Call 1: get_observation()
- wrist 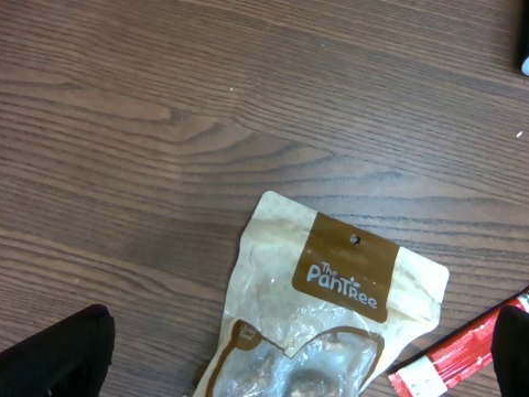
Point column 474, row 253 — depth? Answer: 266 mm.
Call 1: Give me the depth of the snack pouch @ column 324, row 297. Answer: 238 mm.
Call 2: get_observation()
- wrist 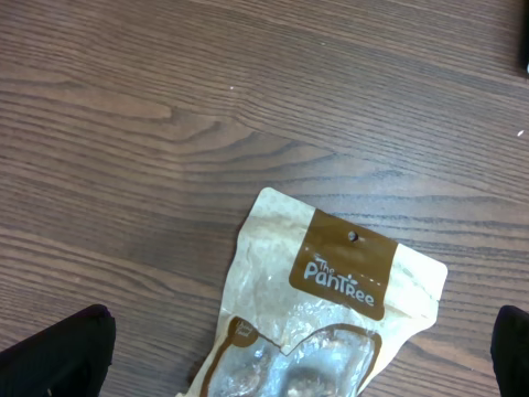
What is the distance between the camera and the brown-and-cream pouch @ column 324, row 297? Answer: 241 mm.
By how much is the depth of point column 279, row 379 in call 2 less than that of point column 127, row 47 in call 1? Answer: 44 mm.
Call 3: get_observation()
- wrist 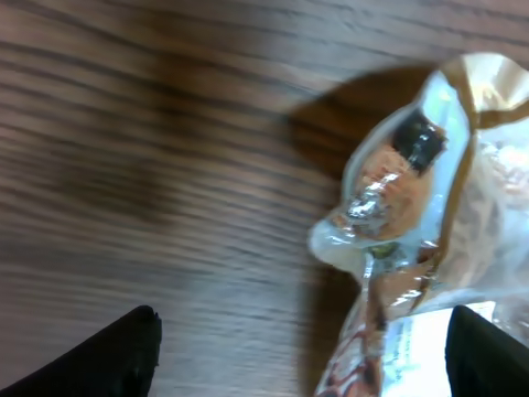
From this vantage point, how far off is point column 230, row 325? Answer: 138 mm.
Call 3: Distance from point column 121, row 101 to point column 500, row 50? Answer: 123 mm.
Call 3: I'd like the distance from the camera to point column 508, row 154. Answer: 113 mm.
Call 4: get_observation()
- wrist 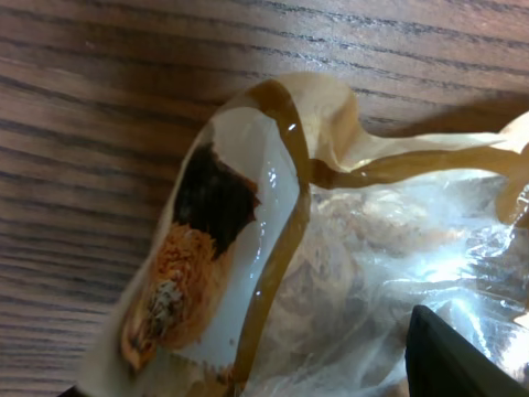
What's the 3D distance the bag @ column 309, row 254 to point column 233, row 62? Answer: 53 mm.
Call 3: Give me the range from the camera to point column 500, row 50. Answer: 112 mm.
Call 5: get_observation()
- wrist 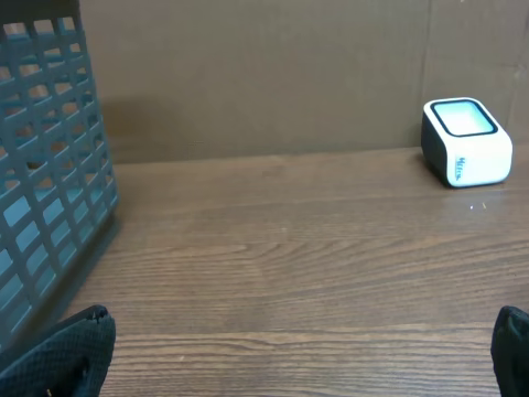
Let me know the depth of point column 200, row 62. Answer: 590 mm.
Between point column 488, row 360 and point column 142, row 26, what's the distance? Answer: 632 mm.
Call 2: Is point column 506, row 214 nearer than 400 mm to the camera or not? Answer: Yes.
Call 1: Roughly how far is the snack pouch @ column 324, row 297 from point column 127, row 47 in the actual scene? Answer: 249 mm.
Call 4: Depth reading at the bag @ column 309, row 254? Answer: 97 mm.
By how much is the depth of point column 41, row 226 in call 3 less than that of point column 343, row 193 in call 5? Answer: 366 mm.
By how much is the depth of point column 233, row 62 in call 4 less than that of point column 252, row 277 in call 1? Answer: 167 mm.
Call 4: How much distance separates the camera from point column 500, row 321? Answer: 111 mm.
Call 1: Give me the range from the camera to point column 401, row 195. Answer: 274 mm.
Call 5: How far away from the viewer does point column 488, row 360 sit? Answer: 83 mm.
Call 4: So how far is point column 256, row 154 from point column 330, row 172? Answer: 21 mm.
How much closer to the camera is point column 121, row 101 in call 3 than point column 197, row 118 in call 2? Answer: 179 mm.
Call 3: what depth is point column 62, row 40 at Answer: 106 mm.
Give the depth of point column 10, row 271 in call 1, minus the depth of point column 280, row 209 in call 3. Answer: 165 mm.
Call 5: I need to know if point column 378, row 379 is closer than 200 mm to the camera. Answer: No.
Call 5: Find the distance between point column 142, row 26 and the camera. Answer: 578 mm.
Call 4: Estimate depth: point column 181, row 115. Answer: 91 mm.
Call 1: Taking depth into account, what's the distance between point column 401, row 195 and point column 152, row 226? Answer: 196 mm.
